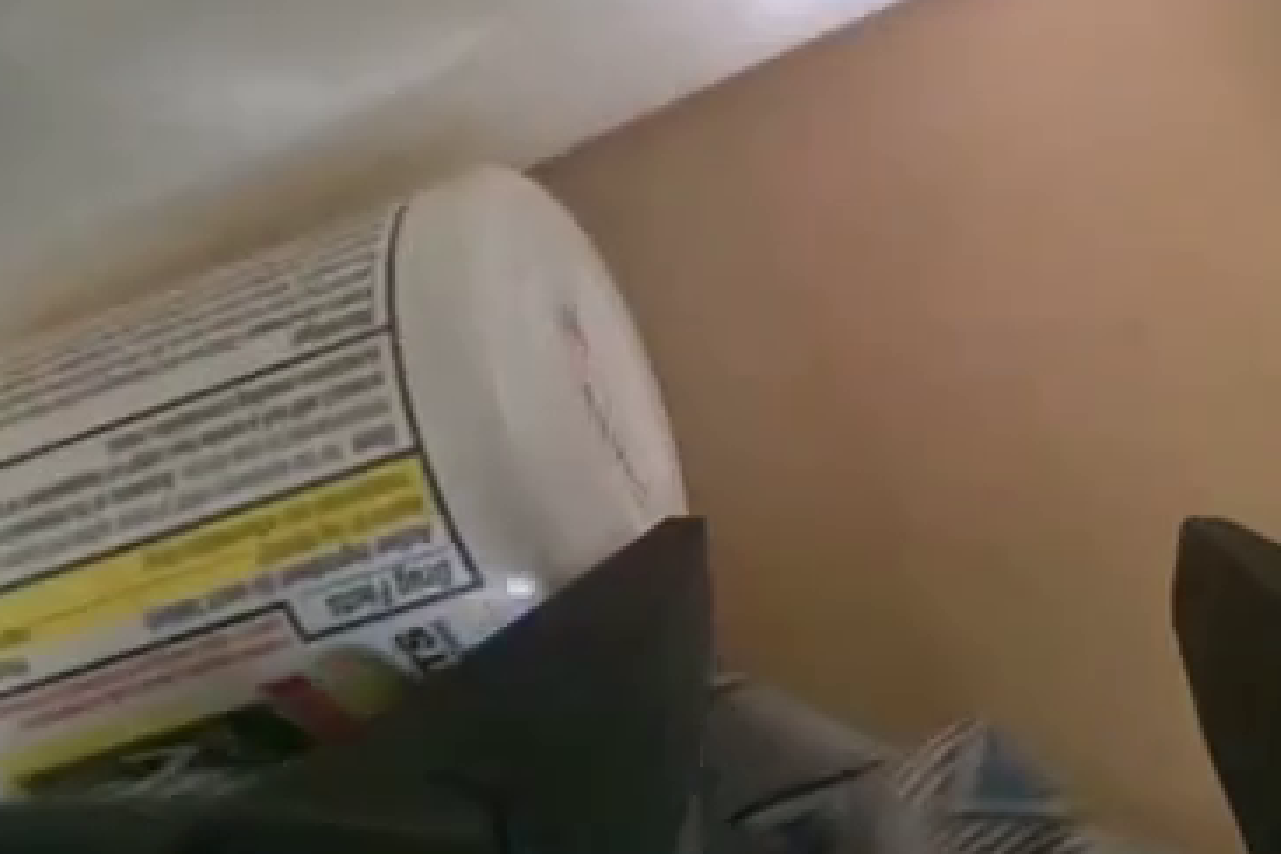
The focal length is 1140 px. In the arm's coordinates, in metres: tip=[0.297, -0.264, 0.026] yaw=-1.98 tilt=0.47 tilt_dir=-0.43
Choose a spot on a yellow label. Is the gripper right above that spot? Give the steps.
Yellow label: at (187, 579)
Spot straight below the gripper: (900, 572)
Offset right in the picture ≈ -0.062 m
Offset up in the picture ≈ 0.002 m
Picture right, in the arm's axes = (cos(yaw), sin(yaw)) = (cos(-1.98), sin(-1.98)) = (-0.398, -0.917)
Picture up, in the arm's axes = (-sin(yaw), cos(yaw)) = (0.917, -0.398)
Move = offset right × picture right + offset up × picture up = -0.062 × (-0.398, -0.917) + 0.002 × (0.917, -0.398) = (0.027, 0.056) m
Goal = tip + move = (0.297, -0.264) + (0.027, 0.056) = (0.324, -0.208) m
Distance to move = √(0.027² + 0.056²) = 0.062 m
Lined up (within 0.02 m)? 0.062 ≥ 0.02, so no
